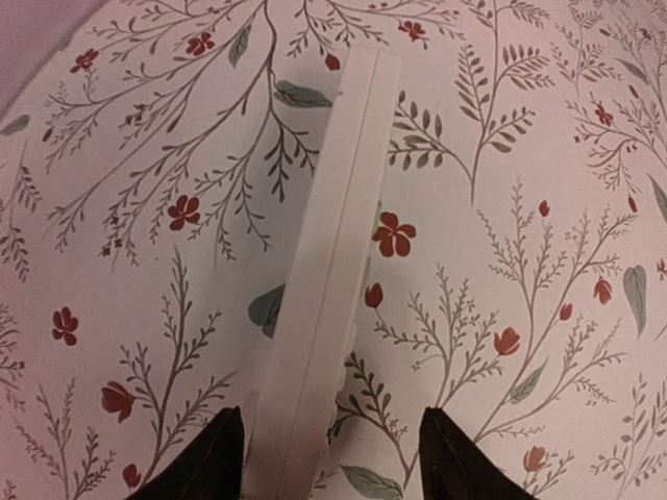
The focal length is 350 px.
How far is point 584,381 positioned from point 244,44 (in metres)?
0.217

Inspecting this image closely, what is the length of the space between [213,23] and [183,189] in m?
0.096

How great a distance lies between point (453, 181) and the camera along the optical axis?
0.135 meters

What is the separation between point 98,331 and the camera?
0.121 meters

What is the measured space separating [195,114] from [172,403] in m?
0.120

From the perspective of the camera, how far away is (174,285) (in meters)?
0.125

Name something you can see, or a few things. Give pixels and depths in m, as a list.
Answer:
- remote control (323, 260): 0.093 m

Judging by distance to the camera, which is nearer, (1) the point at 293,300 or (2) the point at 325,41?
(1) the point at 293,300

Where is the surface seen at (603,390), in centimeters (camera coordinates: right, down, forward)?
(12.0, 6.4, 11.5)

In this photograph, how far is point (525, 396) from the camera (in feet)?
0.381

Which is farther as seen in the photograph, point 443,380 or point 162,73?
point 162,73

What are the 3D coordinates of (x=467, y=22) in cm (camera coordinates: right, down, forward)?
(7.3, -11.9, 15.6)

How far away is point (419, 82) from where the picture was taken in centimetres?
14.5

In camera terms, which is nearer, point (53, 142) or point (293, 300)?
point (293, 300)

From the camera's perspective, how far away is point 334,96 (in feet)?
0.469

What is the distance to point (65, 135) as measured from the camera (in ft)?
0.461

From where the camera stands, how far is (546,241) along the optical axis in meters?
0.130

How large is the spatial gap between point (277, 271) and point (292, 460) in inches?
2.59
